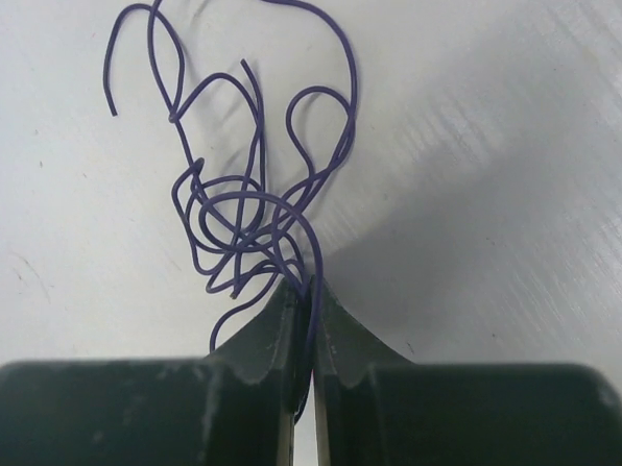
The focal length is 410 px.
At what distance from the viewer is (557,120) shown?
0.343 feet

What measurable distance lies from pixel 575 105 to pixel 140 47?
0.155 meters

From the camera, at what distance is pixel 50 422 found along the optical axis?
0.030 meters

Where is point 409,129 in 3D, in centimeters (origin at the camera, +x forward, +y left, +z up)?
(12.2, -3.0, 3.1)

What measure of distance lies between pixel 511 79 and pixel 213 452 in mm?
112

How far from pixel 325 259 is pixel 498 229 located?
0.058m

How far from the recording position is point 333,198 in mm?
140

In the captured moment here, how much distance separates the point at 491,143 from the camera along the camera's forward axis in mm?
113

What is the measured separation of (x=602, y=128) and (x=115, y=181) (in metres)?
0.187

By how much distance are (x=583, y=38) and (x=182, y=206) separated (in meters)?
0.147

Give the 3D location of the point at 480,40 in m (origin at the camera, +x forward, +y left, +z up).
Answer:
(0.108, -0.045, 0.051)

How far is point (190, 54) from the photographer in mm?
153

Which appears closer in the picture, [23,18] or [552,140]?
[552,140]

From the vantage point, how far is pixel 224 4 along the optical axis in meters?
0.142

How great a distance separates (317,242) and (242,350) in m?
0.067

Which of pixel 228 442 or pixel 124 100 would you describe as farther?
pixel 124 100

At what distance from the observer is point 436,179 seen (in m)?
0.122

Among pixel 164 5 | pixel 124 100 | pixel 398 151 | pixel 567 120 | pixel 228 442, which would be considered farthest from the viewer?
pixel 124 100

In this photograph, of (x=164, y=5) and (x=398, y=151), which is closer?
(x=398, y=151)

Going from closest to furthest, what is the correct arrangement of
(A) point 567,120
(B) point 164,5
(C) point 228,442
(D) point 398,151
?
(C) point 228,442, (A) point 567,120, (D) point 398,151, (B) point 164,5

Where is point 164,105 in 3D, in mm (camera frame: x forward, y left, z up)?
(165, 60, 52)

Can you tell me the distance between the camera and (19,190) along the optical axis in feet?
0.753

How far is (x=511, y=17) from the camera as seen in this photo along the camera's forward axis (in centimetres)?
10.4
